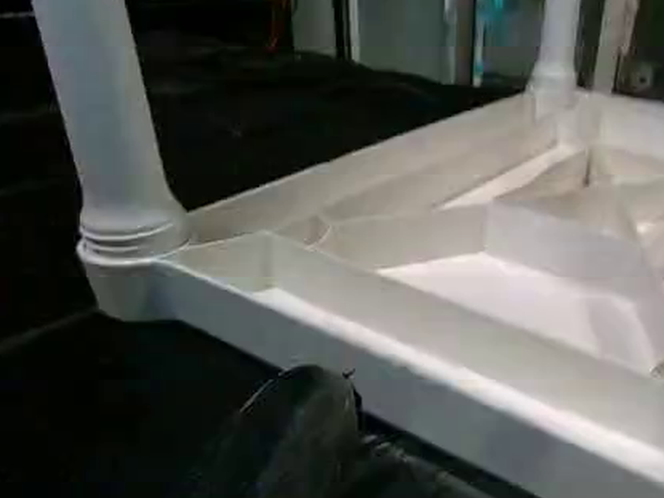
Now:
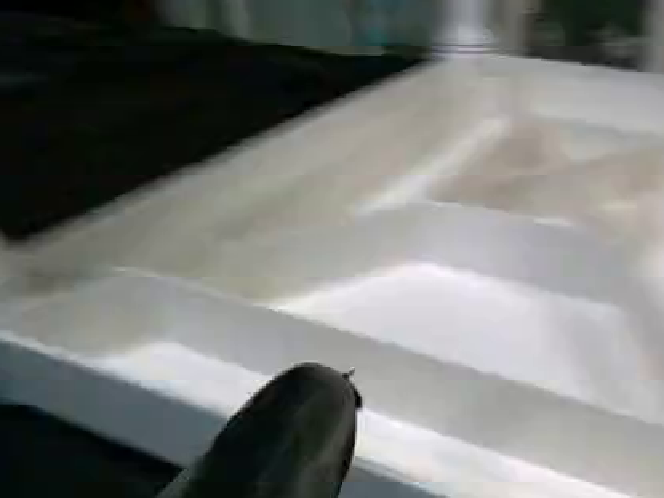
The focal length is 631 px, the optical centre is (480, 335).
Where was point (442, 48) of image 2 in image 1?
[533, 83]
